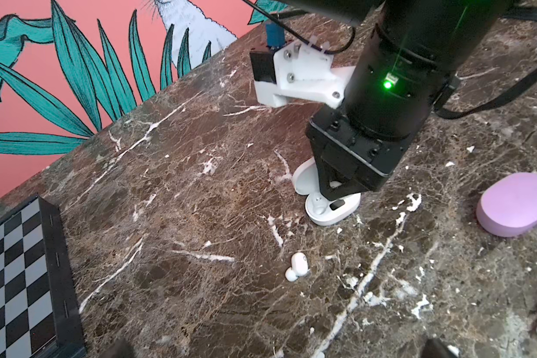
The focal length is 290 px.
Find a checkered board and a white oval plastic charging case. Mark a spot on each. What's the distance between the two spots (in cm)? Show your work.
Checkered board: at (17, 328), depth ≈ 31.3 cm
White oval plastic charging case: at (326, 212), depth ≈ 30.0 cm
Offset in the image plane ≈ 34.9 cm
Depth offset = 31.3 - 30.0 = 1.3 cm
Total distance = √(offset in the image plane² + depth offset²) = √(34.9² + 1.3²) = 34.9 cm
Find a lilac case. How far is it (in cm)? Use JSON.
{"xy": [521, 200], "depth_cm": 24.4}
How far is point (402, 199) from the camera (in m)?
0.302
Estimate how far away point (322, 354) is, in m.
0.249
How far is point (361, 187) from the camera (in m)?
0.239
